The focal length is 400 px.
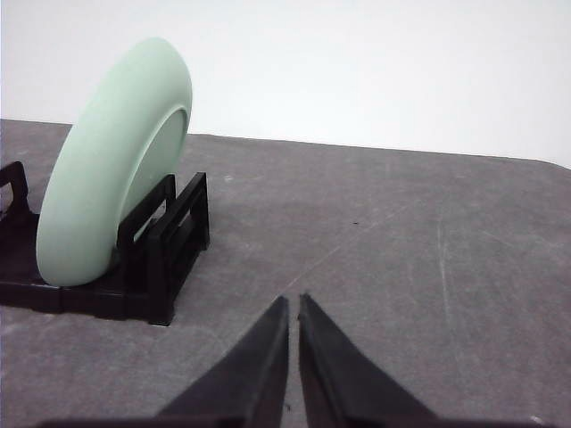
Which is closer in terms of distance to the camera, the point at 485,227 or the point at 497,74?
the point at 485,227

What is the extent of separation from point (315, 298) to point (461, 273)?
0.488 feet

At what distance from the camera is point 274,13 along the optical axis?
0.62m

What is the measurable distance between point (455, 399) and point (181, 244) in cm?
22.9

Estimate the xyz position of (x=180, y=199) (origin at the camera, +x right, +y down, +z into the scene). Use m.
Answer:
(-0.090, -0.011, 0.323)

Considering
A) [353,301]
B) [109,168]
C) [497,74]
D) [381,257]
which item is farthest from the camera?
[497,74]

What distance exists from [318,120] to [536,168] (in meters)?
0.36

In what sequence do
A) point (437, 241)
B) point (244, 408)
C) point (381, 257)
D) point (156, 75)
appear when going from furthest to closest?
point (437, 241) > point (381, 257) > point (156, 75) > point (244, 408)

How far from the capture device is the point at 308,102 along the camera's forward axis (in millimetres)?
677

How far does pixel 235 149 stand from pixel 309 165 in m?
0.13

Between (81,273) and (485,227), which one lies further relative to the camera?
(485,227)

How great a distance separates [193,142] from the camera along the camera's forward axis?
0.67m

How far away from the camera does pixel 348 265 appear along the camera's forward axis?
38.4cm

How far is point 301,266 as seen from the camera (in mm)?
378

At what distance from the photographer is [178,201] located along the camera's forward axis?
320 mm

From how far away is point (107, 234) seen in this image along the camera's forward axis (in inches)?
10.29

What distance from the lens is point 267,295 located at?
33.9 cm

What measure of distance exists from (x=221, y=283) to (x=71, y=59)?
537 mm

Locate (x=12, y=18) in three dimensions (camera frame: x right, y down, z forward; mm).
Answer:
(-447, -311, 638)

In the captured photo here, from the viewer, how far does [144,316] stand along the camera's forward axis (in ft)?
1.00

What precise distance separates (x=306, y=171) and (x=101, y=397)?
405mm

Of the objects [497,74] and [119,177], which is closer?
[119,177]

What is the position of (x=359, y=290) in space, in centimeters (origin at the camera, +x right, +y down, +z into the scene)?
(5.8, 6.7, 35.2)
